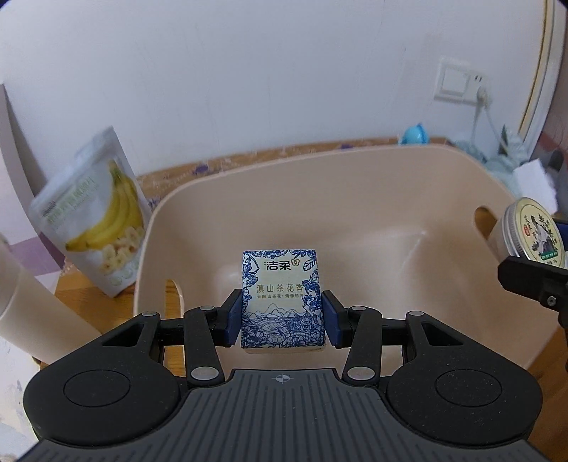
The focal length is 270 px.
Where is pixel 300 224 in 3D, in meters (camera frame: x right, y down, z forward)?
(0.017, -0.008, 0.258)

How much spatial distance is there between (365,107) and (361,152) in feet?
0.87

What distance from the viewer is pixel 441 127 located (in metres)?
0.47

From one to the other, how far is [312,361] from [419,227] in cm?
20.0

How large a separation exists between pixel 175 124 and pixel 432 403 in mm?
446

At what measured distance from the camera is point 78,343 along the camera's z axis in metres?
0.17

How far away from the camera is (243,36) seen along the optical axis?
299mm

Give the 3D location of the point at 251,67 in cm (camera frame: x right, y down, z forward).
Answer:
(-4.6, -24.4, 33.7)

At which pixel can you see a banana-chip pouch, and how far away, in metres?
[94, 213], 0.214 metres

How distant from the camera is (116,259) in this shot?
24.7 cm

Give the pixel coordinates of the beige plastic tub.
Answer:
(355,170)

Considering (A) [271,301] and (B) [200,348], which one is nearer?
(B) [200,348]

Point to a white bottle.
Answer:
[25, 295]

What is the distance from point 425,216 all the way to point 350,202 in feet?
0.35

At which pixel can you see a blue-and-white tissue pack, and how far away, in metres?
(282, 302), 0.141 metres

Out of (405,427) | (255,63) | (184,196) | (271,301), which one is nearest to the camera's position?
(405,427)

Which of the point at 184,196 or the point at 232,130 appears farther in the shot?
the point at 232,130

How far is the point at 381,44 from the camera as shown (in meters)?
0.33

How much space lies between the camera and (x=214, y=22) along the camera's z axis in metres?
0.27

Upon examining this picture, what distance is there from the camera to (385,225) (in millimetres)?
287

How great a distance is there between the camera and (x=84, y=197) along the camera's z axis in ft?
0.66
